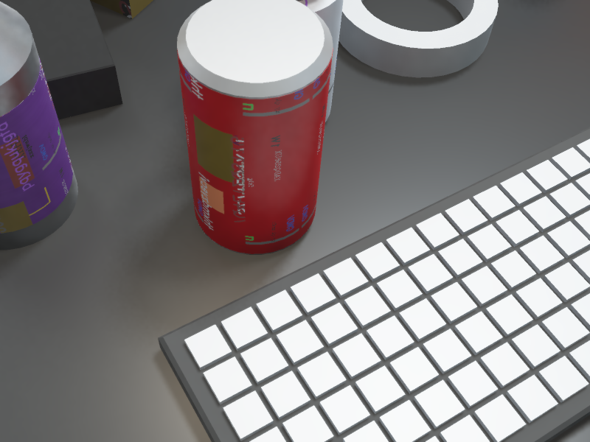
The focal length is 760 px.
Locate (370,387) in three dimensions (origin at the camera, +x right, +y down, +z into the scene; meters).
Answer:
(0.034, 0.075, 0.339)

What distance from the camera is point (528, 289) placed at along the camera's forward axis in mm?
372

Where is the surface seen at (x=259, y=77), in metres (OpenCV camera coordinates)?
(-0.014, -0.057, 0.302)

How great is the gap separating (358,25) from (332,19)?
9.6cm

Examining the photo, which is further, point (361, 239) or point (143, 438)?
point (361, 239)

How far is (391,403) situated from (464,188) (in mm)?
147

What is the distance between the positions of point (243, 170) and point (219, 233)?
5.8cm

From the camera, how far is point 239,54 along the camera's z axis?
310 mm

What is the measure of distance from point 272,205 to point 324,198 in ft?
0.221

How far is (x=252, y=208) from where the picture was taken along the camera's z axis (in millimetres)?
361

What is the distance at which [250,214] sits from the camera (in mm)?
364

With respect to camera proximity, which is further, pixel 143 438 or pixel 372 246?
pixel 372 246

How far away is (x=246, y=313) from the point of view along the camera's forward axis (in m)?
0.358

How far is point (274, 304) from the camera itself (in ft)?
1.186

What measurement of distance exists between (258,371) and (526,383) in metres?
0.122

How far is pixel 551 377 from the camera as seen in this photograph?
34.5 cm

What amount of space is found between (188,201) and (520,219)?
0.586 feet

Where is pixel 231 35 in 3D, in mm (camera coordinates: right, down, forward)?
(-27, -77, 316)

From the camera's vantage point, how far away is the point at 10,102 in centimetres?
32.6

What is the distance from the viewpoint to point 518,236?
0.391m
